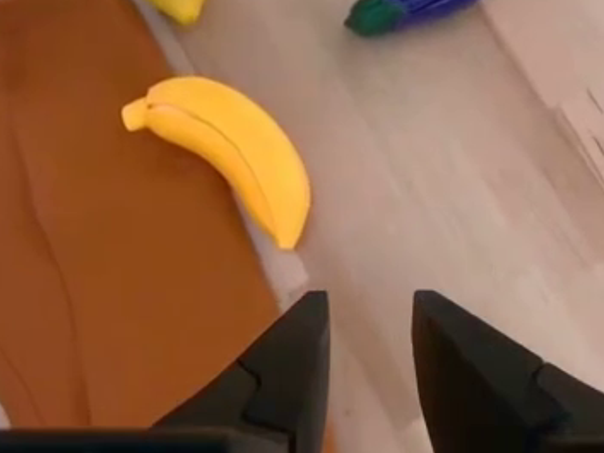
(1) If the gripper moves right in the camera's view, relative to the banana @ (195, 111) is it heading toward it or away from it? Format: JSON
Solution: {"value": "away from it"}
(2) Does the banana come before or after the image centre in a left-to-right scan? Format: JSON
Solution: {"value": "before"}
